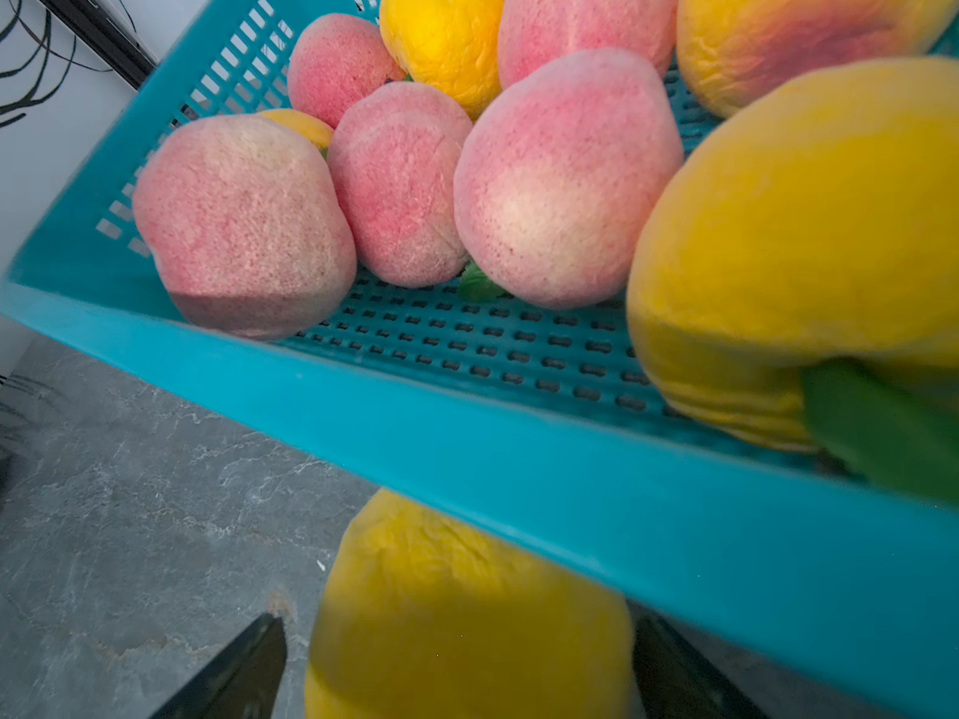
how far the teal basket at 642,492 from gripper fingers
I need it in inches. 2.8 inches
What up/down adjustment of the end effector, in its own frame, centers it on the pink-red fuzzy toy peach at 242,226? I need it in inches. 2.6 inches up
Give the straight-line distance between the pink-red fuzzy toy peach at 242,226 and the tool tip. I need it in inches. 4.9 inches
